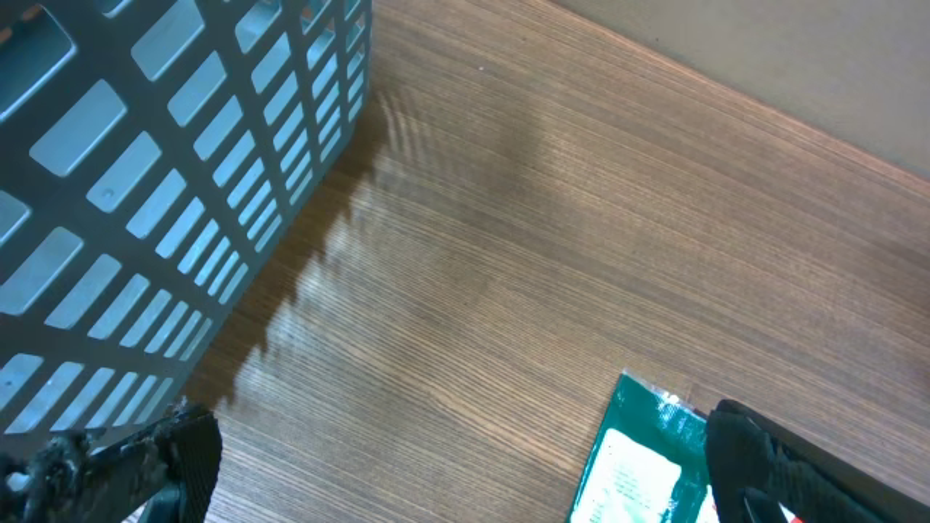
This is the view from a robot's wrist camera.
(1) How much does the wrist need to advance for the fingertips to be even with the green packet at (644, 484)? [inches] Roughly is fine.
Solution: 5
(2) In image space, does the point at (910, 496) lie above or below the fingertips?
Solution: below
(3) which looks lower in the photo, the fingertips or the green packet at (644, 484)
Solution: the green packet at (644, 484)
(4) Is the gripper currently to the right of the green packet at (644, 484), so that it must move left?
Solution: no
